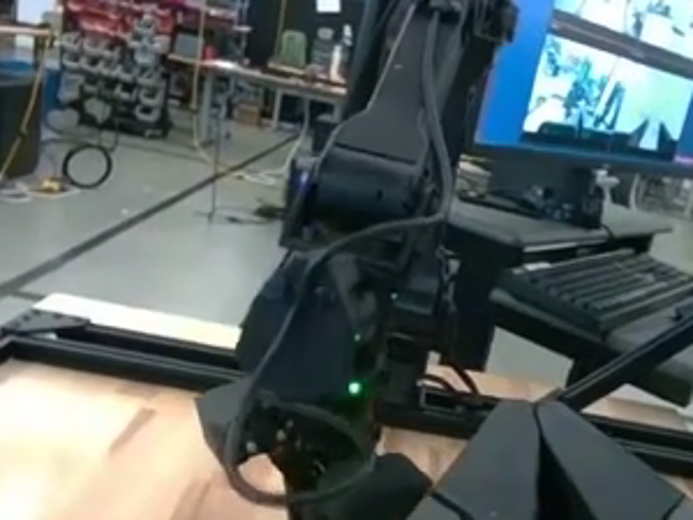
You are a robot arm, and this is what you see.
Which is farther from the spot the photo was taken from, the spot at pixel 144,266 or the spot at pixel 523,156?
=> the spot at pixel 144,266
How far back from the lens is the spot at pixel 262,202? Roughly is fine.
=> roughly 5.33 m
How much more distant than the spot at pixel 373,241 is the spot at pixel 91,514? Roughly is fine.
=> roughly 0.11 m
